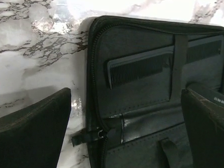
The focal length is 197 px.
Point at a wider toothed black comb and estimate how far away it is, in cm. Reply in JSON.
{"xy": [138, 68], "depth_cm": 18.8}
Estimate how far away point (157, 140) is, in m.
0.22
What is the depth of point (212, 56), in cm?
26.4
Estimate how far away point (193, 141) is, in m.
0.12
